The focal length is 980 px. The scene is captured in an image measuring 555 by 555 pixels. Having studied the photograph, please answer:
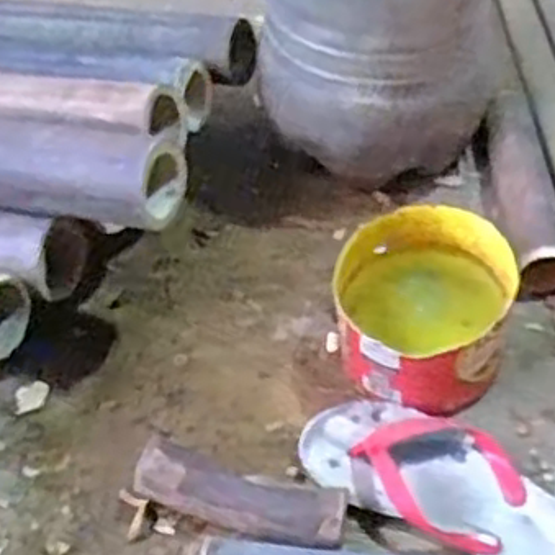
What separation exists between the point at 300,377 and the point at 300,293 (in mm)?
94

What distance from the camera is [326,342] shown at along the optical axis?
2.833 feet

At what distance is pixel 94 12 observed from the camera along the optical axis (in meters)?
0.997

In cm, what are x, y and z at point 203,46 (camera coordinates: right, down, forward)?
(-7.1, -22.5, 94.7)

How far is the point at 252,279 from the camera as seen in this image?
0.922 metres

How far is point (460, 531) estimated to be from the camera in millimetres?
736

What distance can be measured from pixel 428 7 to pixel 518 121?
0.211 metres

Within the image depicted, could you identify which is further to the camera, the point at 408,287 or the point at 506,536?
the point at 408,287

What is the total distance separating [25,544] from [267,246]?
34.5 cm

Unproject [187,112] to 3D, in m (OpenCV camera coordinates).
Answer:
(-0.083, -0.152, 0.900)

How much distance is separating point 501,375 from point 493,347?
76 mm

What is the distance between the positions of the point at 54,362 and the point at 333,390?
0.787ft

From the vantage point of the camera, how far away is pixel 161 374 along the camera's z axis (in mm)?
859

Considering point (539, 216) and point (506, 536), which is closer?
point (506, 536)

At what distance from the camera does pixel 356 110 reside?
888mm

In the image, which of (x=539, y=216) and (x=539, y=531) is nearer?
(x=539, y=531)

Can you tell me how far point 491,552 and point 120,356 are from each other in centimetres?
35.5

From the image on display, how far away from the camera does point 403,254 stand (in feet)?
2.751

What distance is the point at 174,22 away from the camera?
0.972m

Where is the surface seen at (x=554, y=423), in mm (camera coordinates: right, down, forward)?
(229, 120, 804)

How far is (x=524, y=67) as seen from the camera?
102.5cm
